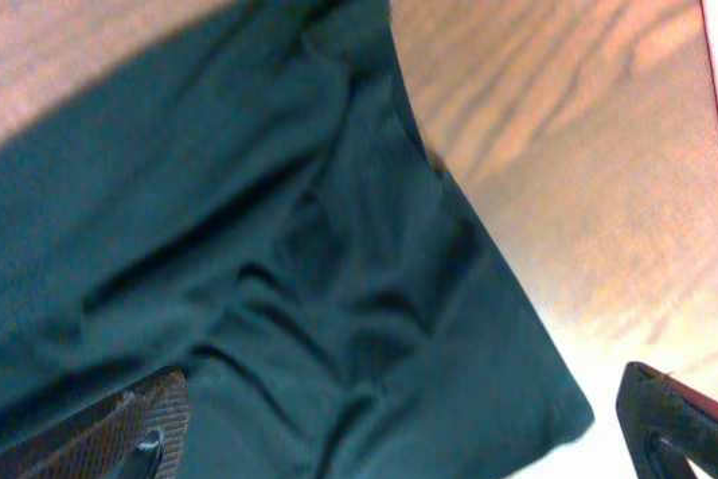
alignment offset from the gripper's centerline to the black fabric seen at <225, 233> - 10.8 cm to the left, then 3.6 cm down.
